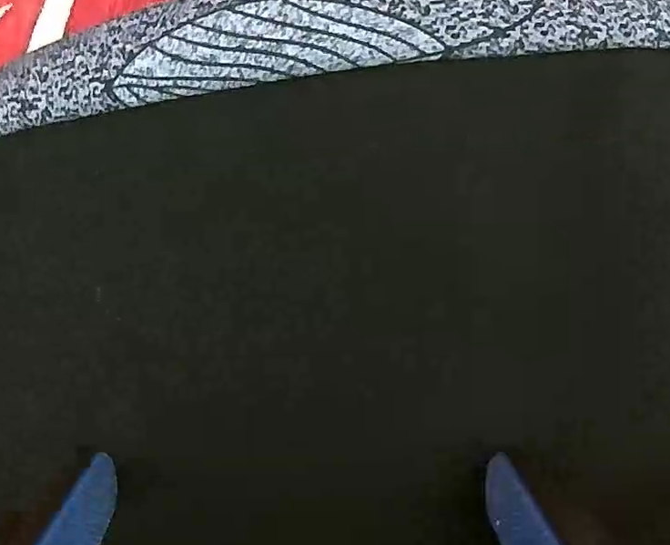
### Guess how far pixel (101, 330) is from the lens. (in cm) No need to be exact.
about 13 centimeters

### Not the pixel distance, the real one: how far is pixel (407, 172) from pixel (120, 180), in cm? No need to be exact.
about 8 centimeters

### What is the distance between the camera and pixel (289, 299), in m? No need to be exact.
about 0.13 meters

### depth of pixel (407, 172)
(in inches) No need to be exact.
about 5 inches

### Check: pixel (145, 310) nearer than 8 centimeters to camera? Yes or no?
no

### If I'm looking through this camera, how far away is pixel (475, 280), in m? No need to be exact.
about 0.12 meters

